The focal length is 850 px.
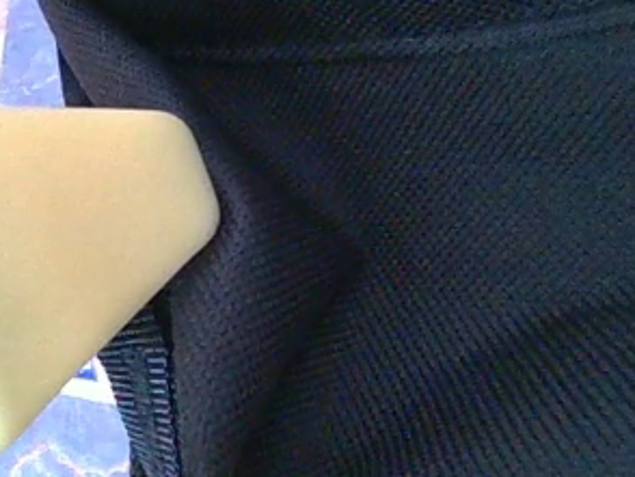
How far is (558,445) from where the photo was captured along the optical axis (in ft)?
0.31

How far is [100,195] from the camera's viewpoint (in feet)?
0.28

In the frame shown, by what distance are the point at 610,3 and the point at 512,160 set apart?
0.066 feet

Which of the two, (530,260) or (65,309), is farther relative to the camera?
(530,260)

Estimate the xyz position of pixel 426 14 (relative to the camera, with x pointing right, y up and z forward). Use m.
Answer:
(0.013, 0.028, 0.105)

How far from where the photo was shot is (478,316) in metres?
0.10

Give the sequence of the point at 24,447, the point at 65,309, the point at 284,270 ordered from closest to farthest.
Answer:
the point at 65,309 < the point at 284,270 < the point at 24,447

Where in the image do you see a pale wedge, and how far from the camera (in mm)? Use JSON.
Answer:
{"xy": [20, 236], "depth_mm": 76}

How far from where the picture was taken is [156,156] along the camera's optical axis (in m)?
0.09

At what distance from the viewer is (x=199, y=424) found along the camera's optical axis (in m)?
0.09

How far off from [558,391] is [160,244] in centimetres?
4.6

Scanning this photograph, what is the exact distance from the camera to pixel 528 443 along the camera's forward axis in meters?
0.10

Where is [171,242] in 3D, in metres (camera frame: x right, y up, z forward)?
(-0.016, 0.000, 0.092)

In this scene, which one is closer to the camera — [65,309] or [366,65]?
[65,309]

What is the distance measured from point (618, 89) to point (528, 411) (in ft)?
0.12

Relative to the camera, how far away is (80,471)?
18.76 inches

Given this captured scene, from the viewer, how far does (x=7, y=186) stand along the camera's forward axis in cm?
7.5
